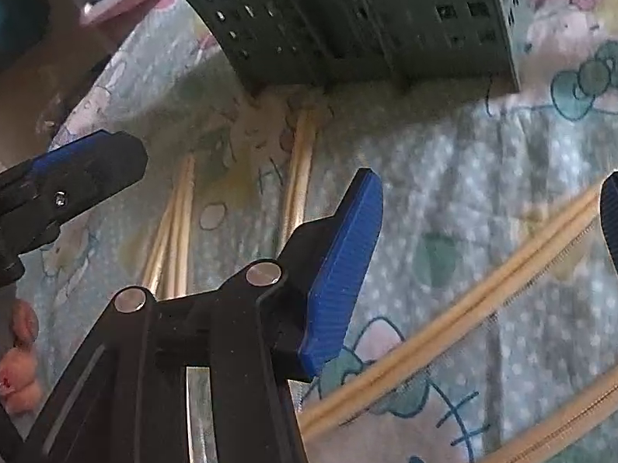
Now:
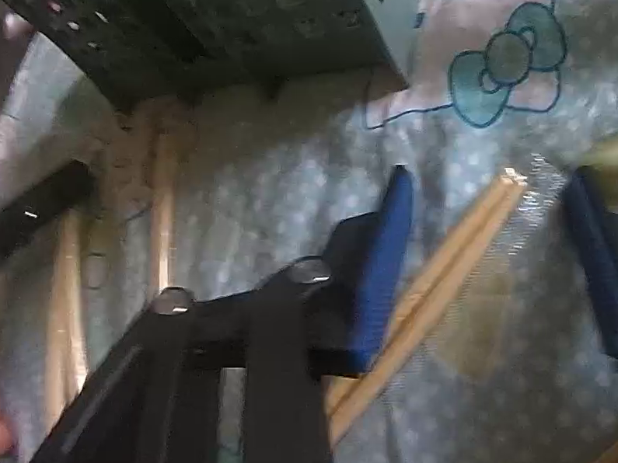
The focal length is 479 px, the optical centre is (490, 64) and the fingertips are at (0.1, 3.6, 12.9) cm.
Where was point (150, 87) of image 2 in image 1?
[288, 74]
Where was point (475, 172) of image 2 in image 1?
[568, 148]
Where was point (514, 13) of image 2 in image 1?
[600, 47]
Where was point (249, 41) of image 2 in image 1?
[398, 45]
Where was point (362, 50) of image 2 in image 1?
[490, 61]
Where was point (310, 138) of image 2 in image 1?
[441, 121]
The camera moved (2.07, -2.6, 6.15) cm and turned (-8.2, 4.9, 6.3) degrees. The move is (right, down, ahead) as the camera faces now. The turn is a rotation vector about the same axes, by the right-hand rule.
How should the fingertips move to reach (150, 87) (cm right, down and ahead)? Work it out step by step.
In image 1: (288, 74)
Lens distortion: too large to triangulate
Estimated depth ≈ 18.2 cm
Right of the camera ≈ -15.9 cm
Down from the camera ≈ 1.1 cm
Offset = (right, down, depth) - fingertips = (-15.9, 1.1, 18.2) - (0.1, 3.6, 12.9) = (-16.0, -2.5, 5.3) cm
Is that point where the fingertips would close? no
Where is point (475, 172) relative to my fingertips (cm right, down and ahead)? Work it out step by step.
In image 1: (568, 148)
Lens distortion: small
Corrected for the turn = (568, 148) rotated by (8.2, -4.9, -6.3) degrees = (530, 72)
Parallax in y = 72 - 172 = -100 px
Pixels from centre = 72 - 64 = 8 px
Depth = (focal length × move down - pixels from centre × move ahead) / parallax = (479 × (-2.6) - 8 × 6.15) / (-100) = (-1245.4 - 49.2) / (-100) = -1294.6 / (-100) = 12.9 cm
Right of the camera = (x - centre x) × depth / focal length = (475 - 490) × 12.9 / 479 = -0.4 cm
Down from the camera = (y - centre y) × depth / focal length = (172 - 64) × 12.9 / 479 = 2.9 cm
Offset = (right, down, depth) - fingertips = (-0.4, 2.9, 12.9) - (0.1, 3.6, 12.9) = (-0.5, -0.7, 0.0) cm
Is that point where the fingertips would close? yes
